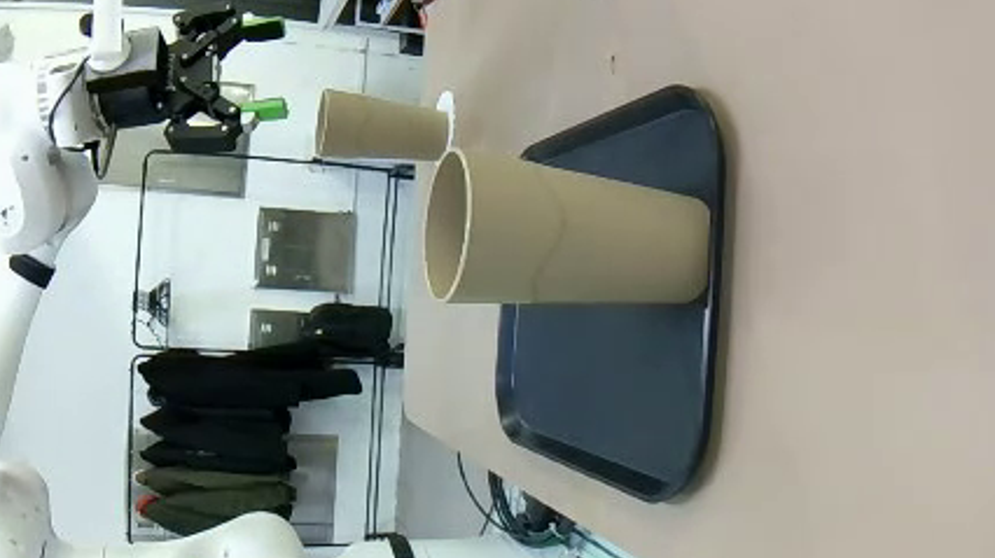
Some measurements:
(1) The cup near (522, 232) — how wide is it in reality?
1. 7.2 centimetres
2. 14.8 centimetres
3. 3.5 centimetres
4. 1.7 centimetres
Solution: 1
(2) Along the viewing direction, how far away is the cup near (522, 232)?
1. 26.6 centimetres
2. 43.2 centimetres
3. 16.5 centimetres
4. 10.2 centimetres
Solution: 2
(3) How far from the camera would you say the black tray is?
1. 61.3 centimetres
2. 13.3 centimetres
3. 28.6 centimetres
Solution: 1
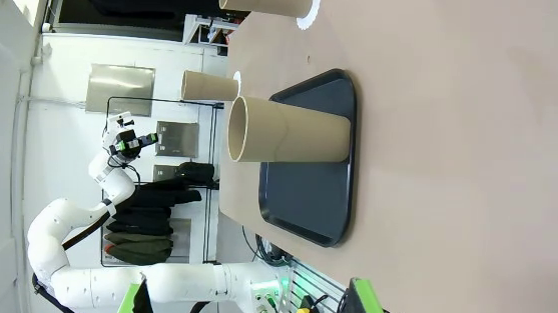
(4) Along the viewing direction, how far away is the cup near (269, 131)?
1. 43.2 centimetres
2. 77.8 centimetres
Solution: 1
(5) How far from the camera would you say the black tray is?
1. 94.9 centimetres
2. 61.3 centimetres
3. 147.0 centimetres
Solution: 2
